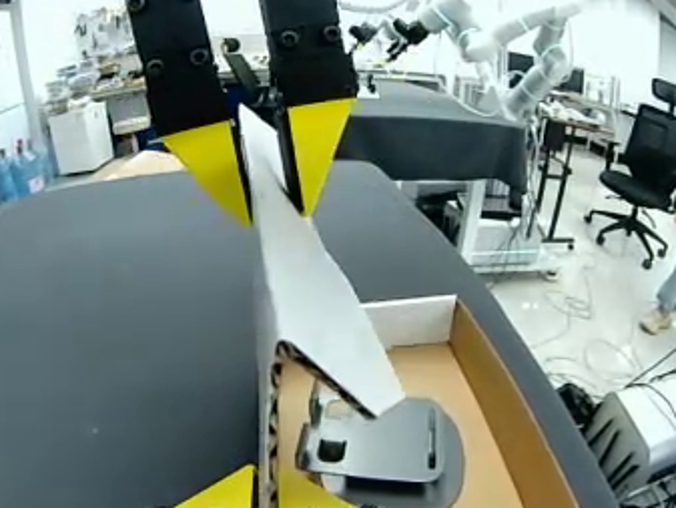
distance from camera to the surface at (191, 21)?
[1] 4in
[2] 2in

[1] 4in

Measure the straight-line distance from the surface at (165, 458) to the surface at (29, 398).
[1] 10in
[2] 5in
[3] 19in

[2] 5in

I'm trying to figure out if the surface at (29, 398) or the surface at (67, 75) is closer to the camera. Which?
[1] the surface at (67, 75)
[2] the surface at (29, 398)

[2] the surface at (29, 398)

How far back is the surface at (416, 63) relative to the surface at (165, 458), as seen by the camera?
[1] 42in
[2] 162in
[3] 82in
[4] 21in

[2] 162in

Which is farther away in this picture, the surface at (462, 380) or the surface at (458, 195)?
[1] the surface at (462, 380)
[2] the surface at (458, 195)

[2] the surface at (458, 195)

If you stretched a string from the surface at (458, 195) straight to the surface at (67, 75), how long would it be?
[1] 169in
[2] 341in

[1] 169in

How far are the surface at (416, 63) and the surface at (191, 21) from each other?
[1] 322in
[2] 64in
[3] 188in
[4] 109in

[3] 188in

